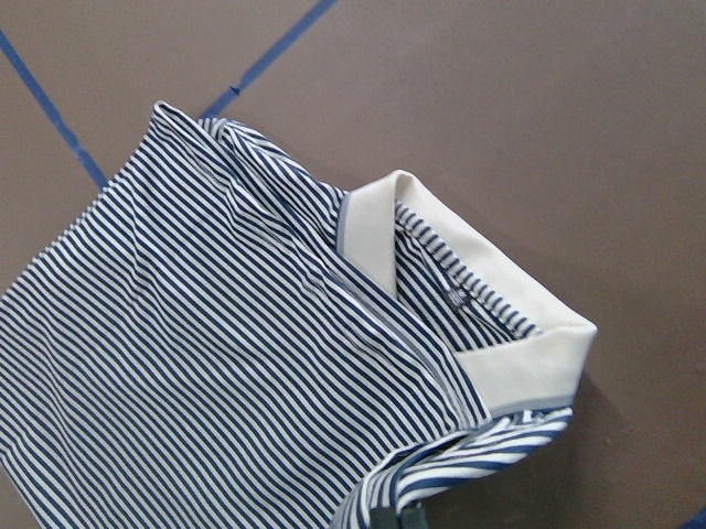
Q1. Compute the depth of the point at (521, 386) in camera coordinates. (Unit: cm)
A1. roughly 25.5 cm

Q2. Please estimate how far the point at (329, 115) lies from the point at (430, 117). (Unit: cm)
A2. roughly 7.0 cm

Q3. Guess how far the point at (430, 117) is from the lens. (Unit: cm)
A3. roughly 33.5 cm

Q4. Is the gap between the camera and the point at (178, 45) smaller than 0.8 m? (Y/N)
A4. Y

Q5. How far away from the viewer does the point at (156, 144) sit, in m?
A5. roughly 0.363 m

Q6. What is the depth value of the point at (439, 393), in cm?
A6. roughly 27.9 cm

